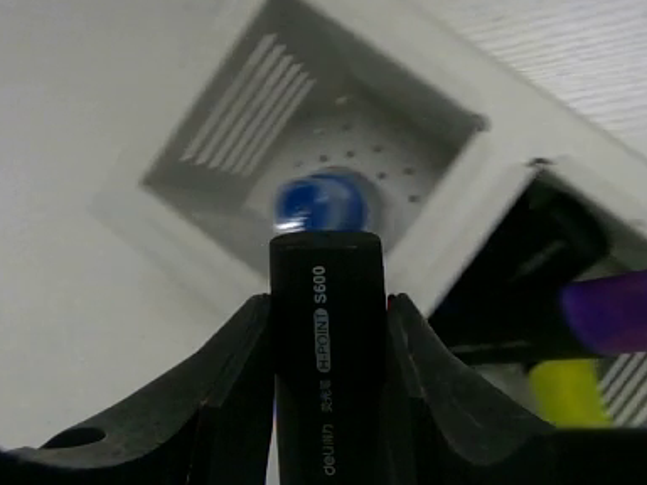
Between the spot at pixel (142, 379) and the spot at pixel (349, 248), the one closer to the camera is the spot at pixel (349, 248).
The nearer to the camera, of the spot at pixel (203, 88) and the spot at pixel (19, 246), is the spot at pixel (203, 88).
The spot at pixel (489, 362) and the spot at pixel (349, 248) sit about 93 millimetres from each other.
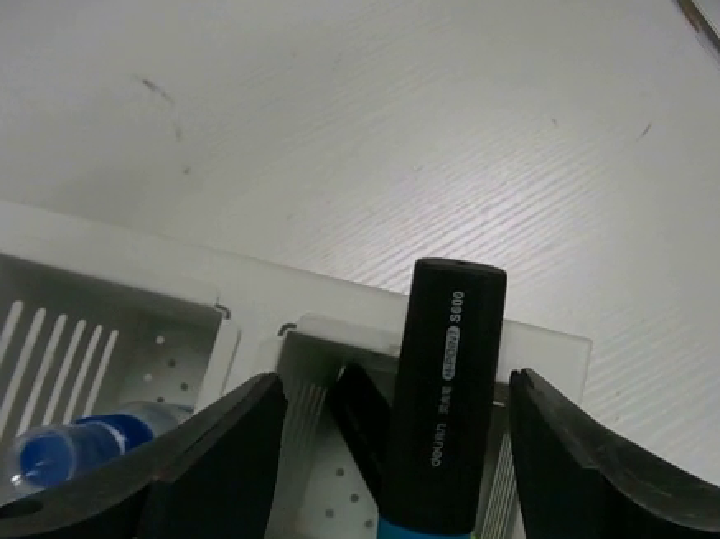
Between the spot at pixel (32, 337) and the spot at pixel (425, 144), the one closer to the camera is the spot at pixel (32, 337).
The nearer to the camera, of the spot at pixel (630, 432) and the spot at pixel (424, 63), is the spot at pixel (630, 432).
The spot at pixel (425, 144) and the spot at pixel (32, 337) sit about 198 millimetres from each other.
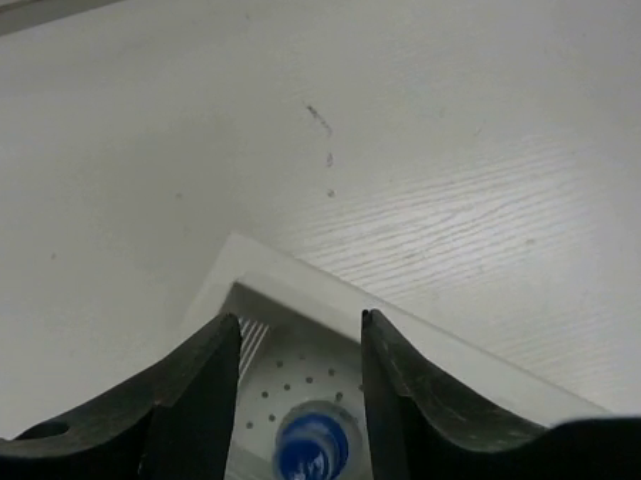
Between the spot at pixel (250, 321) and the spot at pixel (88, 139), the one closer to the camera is the spot at pixel (250, 321).
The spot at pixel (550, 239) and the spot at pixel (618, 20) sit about 147 millimetres from each other.
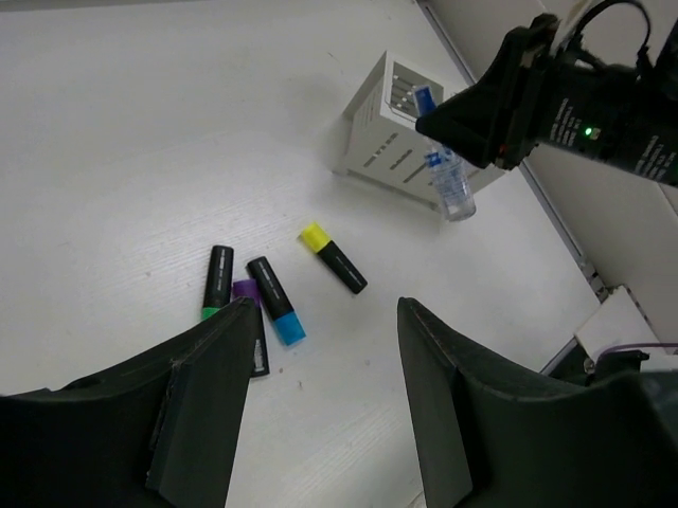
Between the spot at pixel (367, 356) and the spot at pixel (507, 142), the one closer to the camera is the spot at pixel (507, 142).
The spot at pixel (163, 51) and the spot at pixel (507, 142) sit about 438 millimetres from each other.
